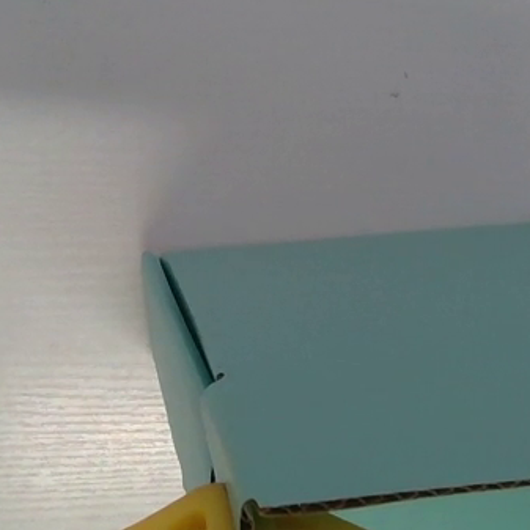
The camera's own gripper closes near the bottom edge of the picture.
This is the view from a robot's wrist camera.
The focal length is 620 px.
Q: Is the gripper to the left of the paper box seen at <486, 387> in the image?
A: yes
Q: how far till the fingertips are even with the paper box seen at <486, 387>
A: around 2.2 centimeters
